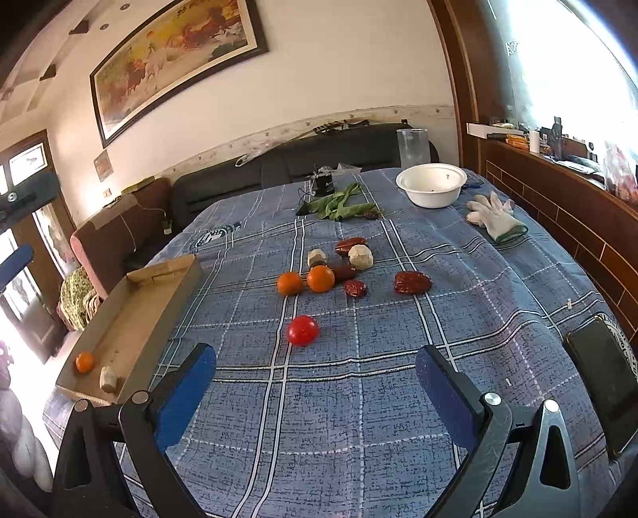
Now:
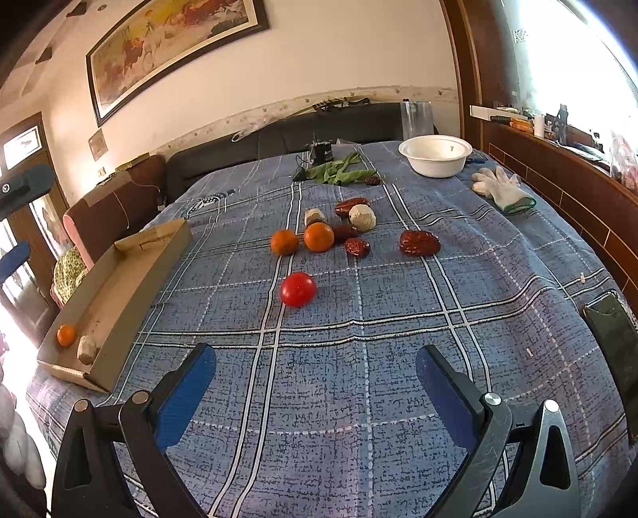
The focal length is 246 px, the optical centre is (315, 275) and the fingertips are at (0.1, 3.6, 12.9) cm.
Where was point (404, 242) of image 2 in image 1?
[398, 283]
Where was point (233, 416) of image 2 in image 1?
[249, 440]
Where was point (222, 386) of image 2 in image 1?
[239, 415]
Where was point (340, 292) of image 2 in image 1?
[340, 332]
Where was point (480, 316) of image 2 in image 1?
[464, 350]
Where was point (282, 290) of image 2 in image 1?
[289, 330]
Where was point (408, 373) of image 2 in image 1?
[395, 403]
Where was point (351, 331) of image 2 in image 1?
[349, 368]
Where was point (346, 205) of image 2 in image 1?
[346, 244]
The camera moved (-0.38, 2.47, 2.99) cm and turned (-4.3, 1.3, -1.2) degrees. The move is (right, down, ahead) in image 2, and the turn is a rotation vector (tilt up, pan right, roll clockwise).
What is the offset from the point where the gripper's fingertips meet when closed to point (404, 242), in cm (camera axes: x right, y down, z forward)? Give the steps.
Match in image 1: (398, 283)
Lens distortion: too large to triangulate
Estimated depth ≈ 23.7 cm
Right of the camera ≈ 9.2 cm
Down from the camera ≈ -3.3 cm
Offset = (right, down, depth) - fingertips = (9.2, -3.3, 23.7) - (0.1, 3.6, 12.9) = (9.1, -6.9, 10.8) cm
Between the fingers? no
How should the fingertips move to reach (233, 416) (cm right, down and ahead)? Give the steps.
Match in image 1: (249, 440)
Lens distortion: too large to triangulate
Estimated depth ≈ 14.3 cm
Right of the camera ≈ -5.7 cm
Down from the camera ≈ 9.8 cm
Offset = (right, down, depth) - fingertips = (-5.7, 9.8, 14.3) - (0.1, 3.6, 12.9) = (-5.8, 6.2, 1.4) cm
Between the fingers? no
